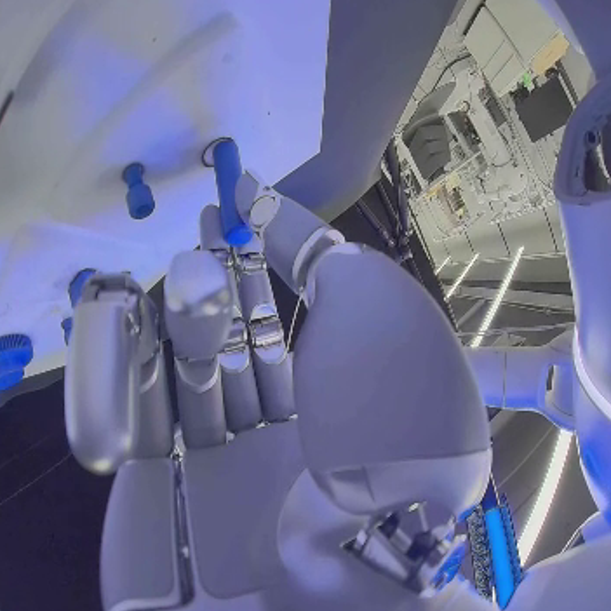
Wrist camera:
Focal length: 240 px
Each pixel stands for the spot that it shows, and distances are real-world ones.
The straight-line distance between the spot at column 321, row 98 and the spot at column 119, row 183 is 144 millimetres.
Measured from the camera, the spot at column 161, row 96 is 71 millimetres away.
The spot at column 187, row 232 appears at a camera distance of 186 millimetres.
The scene depth at the spot at column 324, row 208 is 457 millimetres.
Between the spot at column 317, row 141 and the spot at column 119, row 183, the one that comes first in depth is the spot at column 119, row 183.
Of the two, the spot at column 321, row 98 and the spot at column 140, row 79, the farther is the spot at column 321, row 98.
The vector from the spot at column 187, row 232 to the spot at column 324, row 208 has a length of 324 millimetres.
